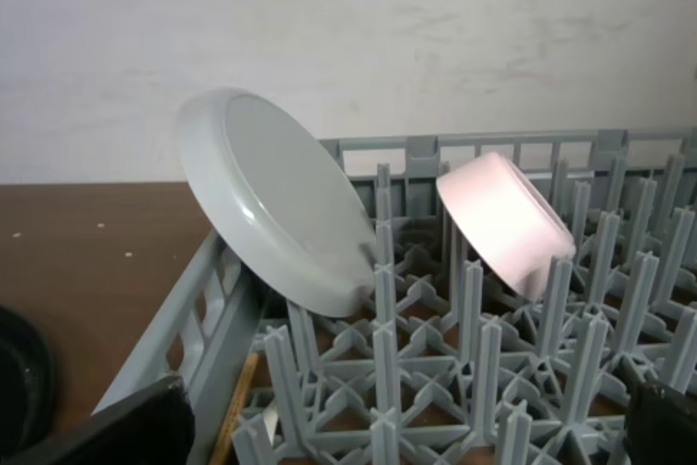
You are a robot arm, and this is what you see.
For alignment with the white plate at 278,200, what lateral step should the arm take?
left: 8.0 centimeters

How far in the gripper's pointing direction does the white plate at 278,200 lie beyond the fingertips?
18.9 centimeters

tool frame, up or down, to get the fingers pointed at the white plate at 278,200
down

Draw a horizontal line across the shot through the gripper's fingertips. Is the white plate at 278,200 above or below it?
above

